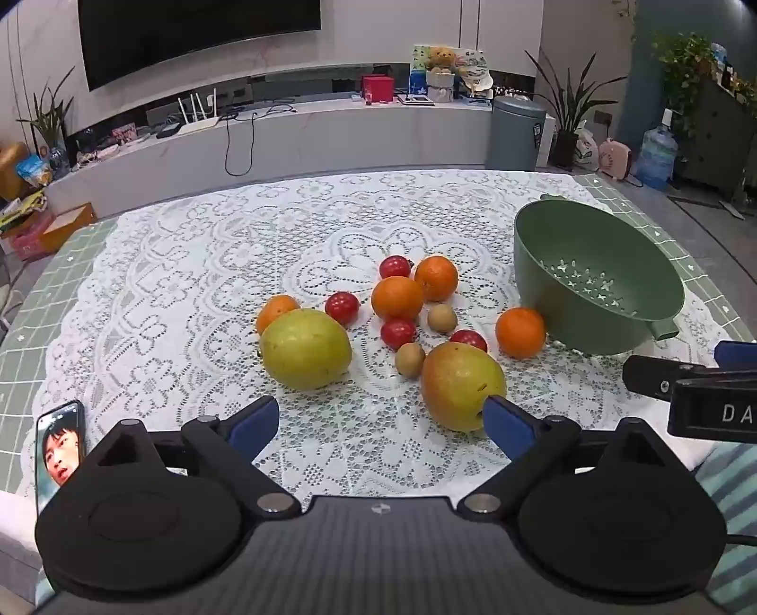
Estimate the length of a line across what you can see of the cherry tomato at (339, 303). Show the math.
True size ≈ 3.1 cm
Endpoints: (330, 296), (356, 316)
Apparent size = √((356 - 330)² + (316 - 296)²) = 33 px
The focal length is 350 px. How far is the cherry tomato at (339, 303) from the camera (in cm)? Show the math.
Depth = focal length × true size / apparent size = 350 × 3.1 / 33 = 32.9 cm
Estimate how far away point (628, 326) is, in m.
0.23
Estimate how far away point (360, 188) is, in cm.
53.5
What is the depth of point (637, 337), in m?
0.24
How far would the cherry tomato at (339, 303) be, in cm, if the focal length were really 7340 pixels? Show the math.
Depth = focal length × true size / apparent size = 7340 × 3.1 / 33 = 689.5 cm
